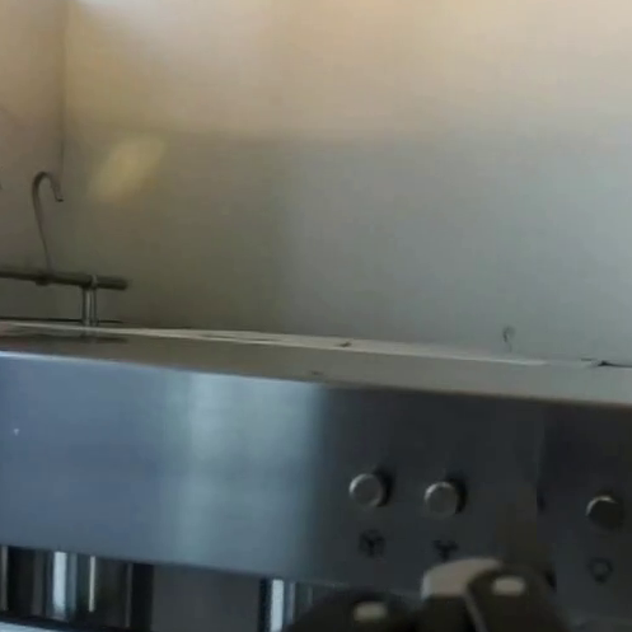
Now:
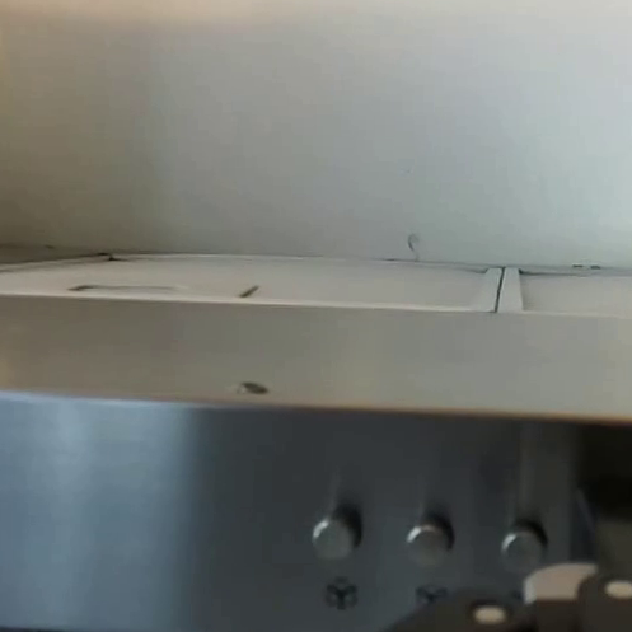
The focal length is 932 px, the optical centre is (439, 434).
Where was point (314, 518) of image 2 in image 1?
[354, 474]
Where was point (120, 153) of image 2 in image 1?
[253, 248]
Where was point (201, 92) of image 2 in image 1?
[328, 197]
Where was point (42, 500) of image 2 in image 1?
[145, 450]
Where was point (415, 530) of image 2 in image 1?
[431, 487]
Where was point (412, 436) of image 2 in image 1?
[436, 410]
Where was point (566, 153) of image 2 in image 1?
out of view
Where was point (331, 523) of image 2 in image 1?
[365, 478]
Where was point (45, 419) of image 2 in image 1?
[153, 384]
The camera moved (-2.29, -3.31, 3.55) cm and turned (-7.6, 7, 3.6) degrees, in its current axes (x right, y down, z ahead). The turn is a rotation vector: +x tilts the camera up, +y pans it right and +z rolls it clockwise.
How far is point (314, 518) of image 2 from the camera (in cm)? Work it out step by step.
Match in image 1: (354, 474)
Lens distortion: small
Corrected for the turn = (354, 474) rotated by (7.6, -7, -3.6) degrees = (236, 359)
Shift in y = 359 - 518 = -159 px
Pixels from centre = 359 - 434 = -75 px
Depth = (focal length * move down - pixels from centre * move ahead) / shift = (932 * (-3.31) - (-75) * 3.55) / (-159) = (-3084.92 - (-266.25)) / (-159) = -2818.67 / (-159) = 17.7 cm
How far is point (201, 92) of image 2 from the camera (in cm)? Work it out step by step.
Match in image 1: (328, 197)
Lens distortion: small
Corrected for the turn = (328, 197) rotated by (7.6, -7, -3.6) degrees = (183, 64)
Shift in y = 64 - 92 = -28 px
Pixels from centre = 64 - 434 = -370 px
Depth = (focal length * move down - pixels from centre * move ahead) / shift = (932 * (-3.31) - (-370) * 3.55) / (-28) = (-3084.92 - (-1313.5)) / (-28) = -1771.42 / (-28) = 63.3 cm
